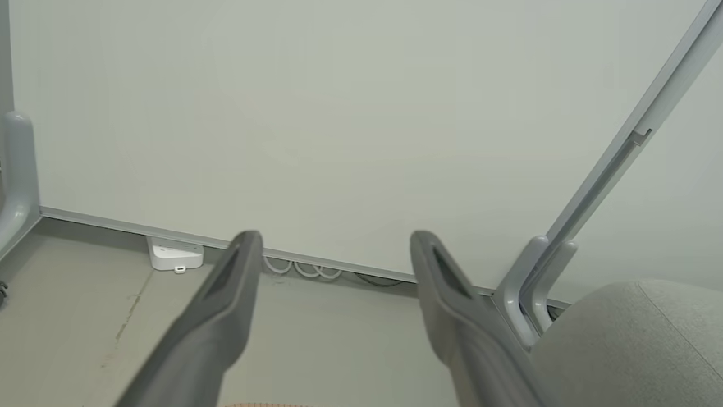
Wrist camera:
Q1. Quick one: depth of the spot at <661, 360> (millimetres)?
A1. 483

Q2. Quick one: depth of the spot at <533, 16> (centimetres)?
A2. 59.6

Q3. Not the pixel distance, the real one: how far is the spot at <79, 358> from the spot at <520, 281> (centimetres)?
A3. 82.4

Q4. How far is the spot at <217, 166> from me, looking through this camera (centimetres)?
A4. 65.9

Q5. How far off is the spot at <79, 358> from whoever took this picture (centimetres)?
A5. 54.4

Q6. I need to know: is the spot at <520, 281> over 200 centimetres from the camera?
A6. no

